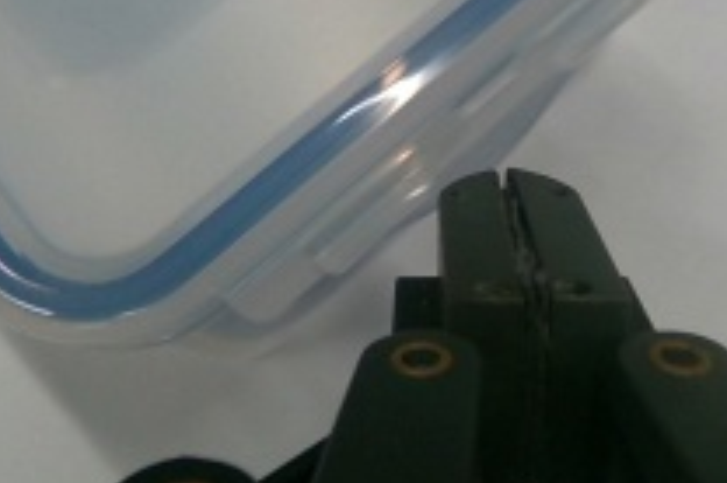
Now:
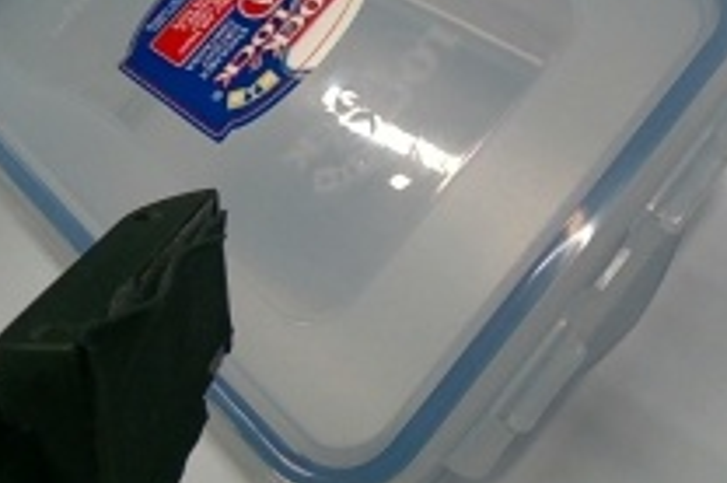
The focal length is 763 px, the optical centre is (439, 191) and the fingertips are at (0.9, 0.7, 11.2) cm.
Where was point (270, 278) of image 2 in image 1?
[23, 9]
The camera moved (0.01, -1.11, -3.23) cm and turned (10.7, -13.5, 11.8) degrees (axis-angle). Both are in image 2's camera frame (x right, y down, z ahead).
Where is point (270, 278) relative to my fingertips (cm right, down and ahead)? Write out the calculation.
Match in image 1: (23, 9)
Lens distortion: small
With the camera's turn undone = (23, 9) rotated by (-10.7, 13.5, -11.8) degrees = (226, 226)
Disparity in y = 226 - 278 = -52 px
Pixels from centre = 226 - 191 = 35 px
Depth = (focal length · move down - pixels from centre · move ahead) / disparity = (763 · (-1.11) - 35 · (-3.23)) / (-52) = (-846.93 - (-113.05)) / (-52) = -733.88 / (-52) = 14.1 cm
Right of the camera = (x - centre x) · depth / focal length = (270 - 439) · 14.1 / 763 = -3.1 cm
Down from the camera = (y - centre y) · depth / focal length = (278 - 191) · 14.1 / 763 = 1.6 cm
Offset = (right, down, depth) - fingertips = (-3.1, 1.6, 14.1) - (0.9, 0.7, 11.2) = (-4.0, 0.9, 2.9) cm
Between the fingers? no
